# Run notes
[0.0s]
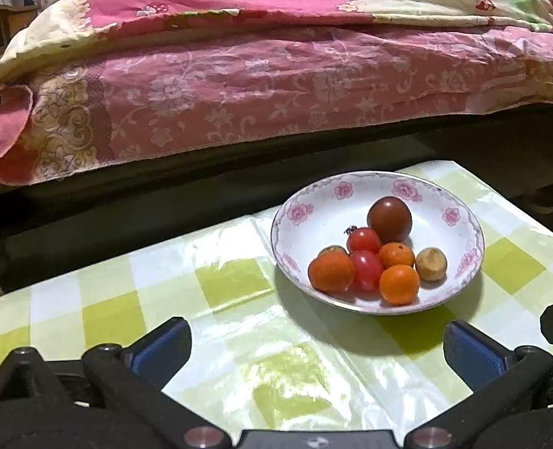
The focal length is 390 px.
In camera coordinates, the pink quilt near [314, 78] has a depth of 0.378 metres.
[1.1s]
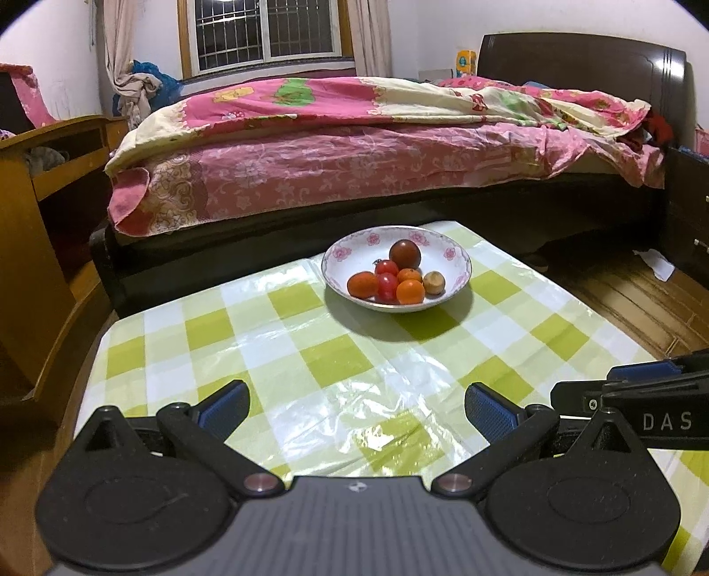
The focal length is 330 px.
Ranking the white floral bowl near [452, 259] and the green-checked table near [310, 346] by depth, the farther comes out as the white floral bowl.
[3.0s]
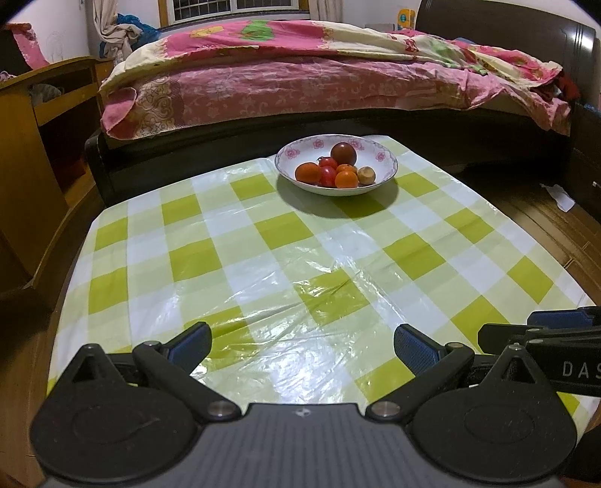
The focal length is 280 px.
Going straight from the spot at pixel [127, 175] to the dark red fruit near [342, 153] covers 0.359 metres.
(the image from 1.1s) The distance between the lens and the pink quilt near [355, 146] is 0.448 metres.
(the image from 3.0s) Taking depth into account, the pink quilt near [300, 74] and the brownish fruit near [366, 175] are 0.236 metres apart.
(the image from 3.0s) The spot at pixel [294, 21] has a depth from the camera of 0.448 metres.
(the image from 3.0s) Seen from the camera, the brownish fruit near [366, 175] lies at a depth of 0.372 metres.
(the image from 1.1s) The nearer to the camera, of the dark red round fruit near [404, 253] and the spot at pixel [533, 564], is the spot at pixel [533, 564].
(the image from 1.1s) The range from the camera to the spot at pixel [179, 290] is 0.421 metres.
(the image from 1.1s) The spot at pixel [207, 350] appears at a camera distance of 0.334 metres.
